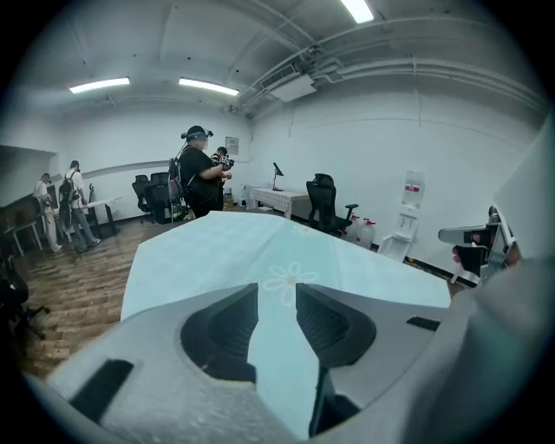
between pixel column 234, row 158 and the tablecloth at column 218, row 244 which is further from camera
Answer in a sentence. Answer: In this photo, of pixel column 234, row 158 and the tablecloth at column 218, row 244, the more distant one is pixel column 234, row 158.
